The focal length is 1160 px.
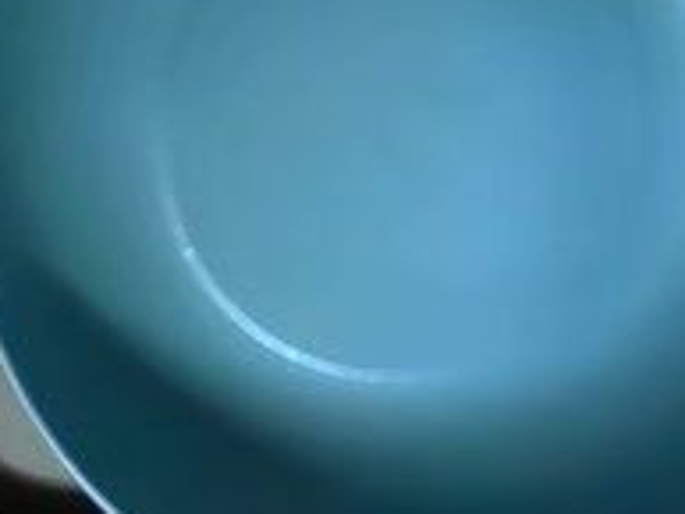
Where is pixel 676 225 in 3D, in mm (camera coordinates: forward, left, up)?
(287, -77, 7)

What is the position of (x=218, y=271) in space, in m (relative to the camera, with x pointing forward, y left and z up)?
(0.263, 0.029, -0.003)

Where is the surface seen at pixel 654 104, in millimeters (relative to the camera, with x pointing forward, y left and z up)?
(283, -71, 35)

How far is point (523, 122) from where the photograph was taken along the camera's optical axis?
0.909 ft

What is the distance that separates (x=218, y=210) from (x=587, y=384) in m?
0.098

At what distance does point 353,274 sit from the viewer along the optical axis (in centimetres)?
27.2

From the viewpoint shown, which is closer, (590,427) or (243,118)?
(243,118)

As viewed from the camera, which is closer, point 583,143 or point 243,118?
point 243,118

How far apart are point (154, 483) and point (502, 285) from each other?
0.321 ft

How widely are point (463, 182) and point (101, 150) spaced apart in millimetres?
85

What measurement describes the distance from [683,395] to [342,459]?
3.13 inches

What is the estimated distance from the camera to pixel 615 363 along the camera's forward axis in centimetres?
28.7

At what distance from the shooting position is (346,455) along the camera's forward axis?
0.274 metres

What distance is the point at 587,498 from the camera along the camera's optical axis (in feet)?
0.895

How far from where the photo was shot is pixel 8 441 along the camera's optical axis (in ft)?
0.848

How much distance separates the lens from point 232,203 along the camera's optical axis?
0.858 feet

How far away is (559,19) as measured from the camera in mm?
275

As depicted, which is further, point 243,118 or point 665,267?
point 665,267

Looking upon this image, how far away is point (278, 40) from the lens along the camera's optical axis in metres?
0.258

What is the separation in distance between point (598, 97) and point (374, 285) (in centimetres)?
6.8
